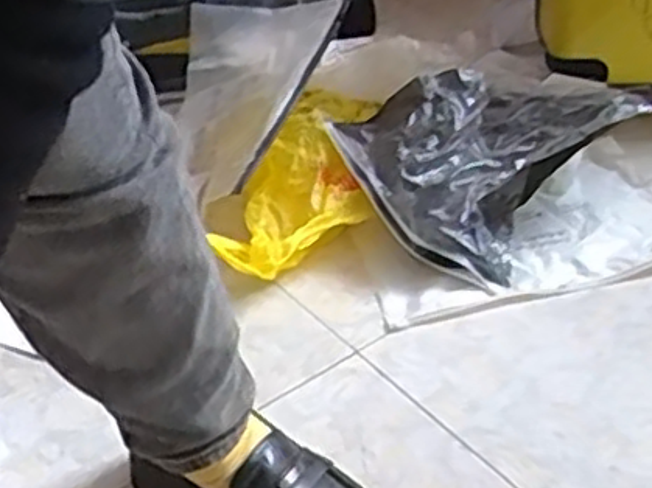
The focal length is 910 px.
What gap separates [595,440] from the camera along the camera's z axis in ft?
2.438

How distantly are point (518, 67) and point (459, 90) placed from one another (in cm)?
23.0

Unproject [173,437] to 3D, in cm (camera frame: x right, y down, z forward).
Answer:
(-9.9, 12.7, 61.0)

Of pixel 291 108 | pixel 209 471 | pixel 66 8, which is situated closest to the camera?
pixel 66 8

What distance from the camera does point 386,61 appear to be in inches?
42.53

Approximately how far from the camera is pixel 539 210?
98.9 centimetres

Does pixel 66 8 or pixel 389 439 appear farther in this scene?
pixel 389 439

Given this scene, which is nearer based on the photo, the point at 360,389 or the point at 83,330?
the point at 83,330

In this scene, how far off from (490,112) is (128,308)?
0.617 metres

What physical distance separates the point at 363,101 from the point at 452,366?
1.298ft

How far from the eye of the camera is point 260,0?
116.0 cm

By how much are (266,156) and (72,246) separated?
53.8cm

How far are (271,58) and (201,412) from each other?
632 mm

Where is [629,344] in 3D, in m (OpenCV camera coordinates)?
(0.283, 0.094, 0.829)

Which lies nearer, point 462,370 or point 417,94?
point 462,370

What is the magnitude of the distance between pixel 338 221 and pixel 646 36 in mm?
438

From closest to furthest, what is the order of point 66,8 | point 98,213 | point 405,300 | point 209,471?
1. point 66,8
2. point 98,213
3. point 209,471
4. point 405,300

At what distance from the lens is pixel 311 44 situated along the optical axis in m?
1.114

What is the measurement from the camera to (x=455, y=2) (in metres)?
1.568

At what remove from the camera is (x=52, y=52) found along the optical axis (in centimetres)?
30.2

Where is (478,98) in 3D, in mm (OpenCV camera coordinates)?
(168, -161, 987)

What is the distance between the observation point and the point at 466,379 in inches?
31.54

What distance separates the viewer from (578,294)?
88.4cm
